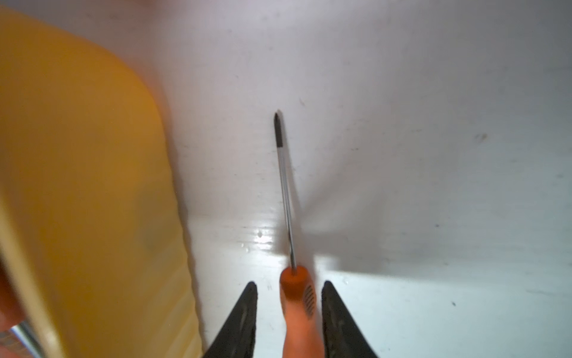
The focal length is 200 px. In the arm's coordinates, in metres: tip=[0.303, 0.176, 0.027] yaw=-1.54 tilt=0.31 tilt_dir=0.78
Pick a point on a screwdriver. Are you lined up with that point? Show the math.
Screwdriver: at (302, 341)
Spot straight below the gripper: (289, 285)
Offset right in the image ≈ 0.007 m
Offset up in the image ≈ -0.026 m
Image right, in the arm's axes = (cos(yaw), sin(yaw)) = (cos(-1.54), sin(-1.54)) = (0.031, -1.000)
Image up, in the arm's axes = (-sin(yaw), cos(yaw)) = (1.000, 0.031)
Move = offset right · image right + offset up · image up = 0.007 · (0.031, -1.000) + (-0.026) · (1.000, 0.031) = (-0.026, -0.008) m
Target = tip + move = (0.303, 0.176) + (-0.026, -0.008) = (0.277, 0.168) m
Distance to move = √((-0.026)² + (-0.008)²) = 0.027 m
Lined up (within 0.02 m)? 0.027 ≥ 0.02, so no
